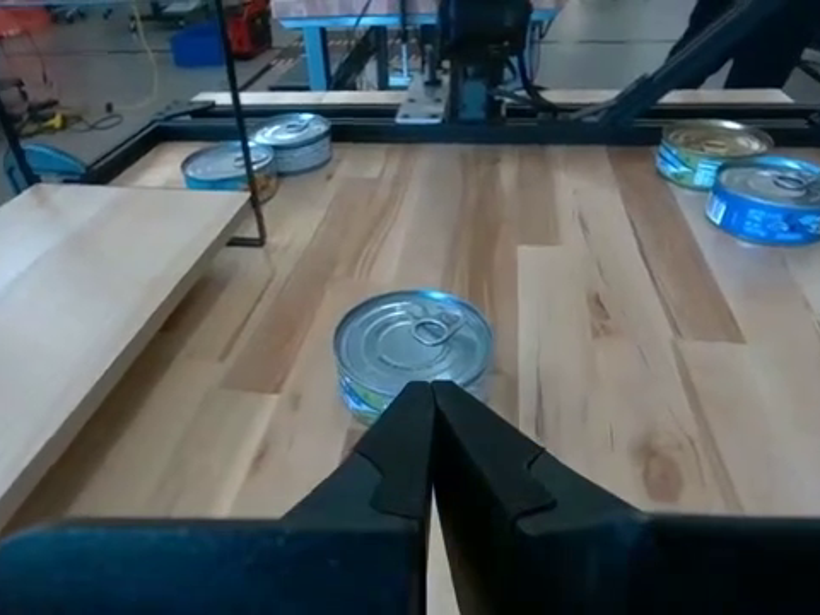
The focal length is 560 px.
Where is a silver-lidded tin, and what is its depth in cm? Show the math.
Position in the image: (412, 333)
Opposite edges: (337, 366), (490, 334)
Size in the image = sqrt((490 - 337)**2 + (366 - 334)**2) = 156 px
Real size ~ 8.4 cm
Depth = focal length * real size / size in the image = 560 * 8.4 / 156 = 30.2 cm
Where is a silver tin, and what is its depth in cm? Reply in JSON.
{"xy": [212, 169], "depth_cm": 49.8}
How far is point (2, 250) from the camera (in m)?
0.380
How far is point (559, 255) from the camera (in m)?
0.410
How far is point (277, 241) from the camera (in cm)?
45.3
